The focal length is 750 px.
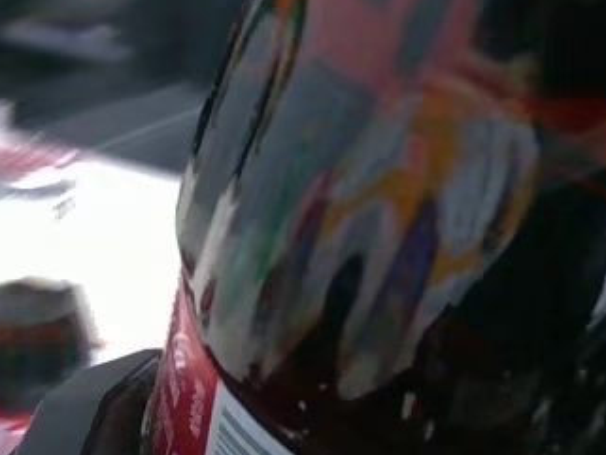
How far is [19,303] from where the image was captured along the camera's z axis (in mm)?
222

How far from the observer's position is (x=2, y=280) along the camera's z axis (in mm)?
220

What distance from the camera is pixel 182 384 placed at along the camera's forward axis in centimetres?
6.2

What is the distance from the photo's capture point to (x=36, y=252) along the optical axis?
0.220m

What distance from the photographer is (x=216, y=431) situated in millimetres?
59

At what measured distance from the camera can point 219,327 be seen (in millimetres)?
58

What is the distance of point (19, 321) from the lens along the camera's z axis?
22.2 cm
